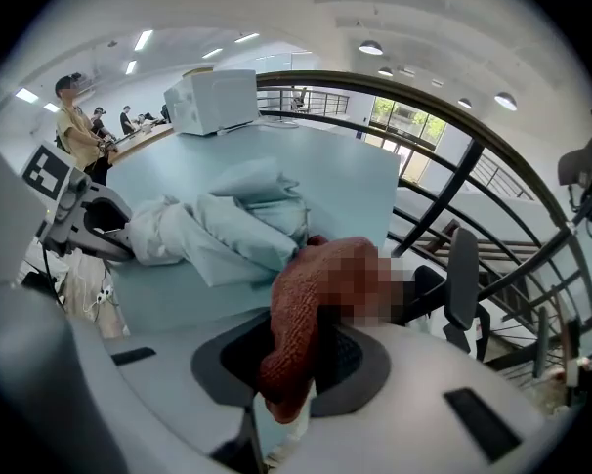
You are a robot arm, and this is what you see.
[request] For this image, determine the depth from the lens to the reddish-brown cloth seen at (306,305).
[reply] 72 millimeters
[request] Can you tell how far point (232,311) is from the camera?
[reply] 138 millimeters
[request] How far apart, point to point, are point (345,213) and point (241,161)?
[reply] 280 millimeters
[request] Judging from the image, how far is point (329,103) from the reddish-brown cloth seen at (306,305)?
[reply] 6363 millimeters
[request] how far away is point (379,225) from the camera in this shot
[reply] 215 millimeters
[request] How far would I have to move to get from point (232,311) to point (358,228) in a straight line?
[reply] 195 millimeters
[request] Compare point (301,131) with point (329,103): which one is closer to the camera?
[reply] Point (301,131)
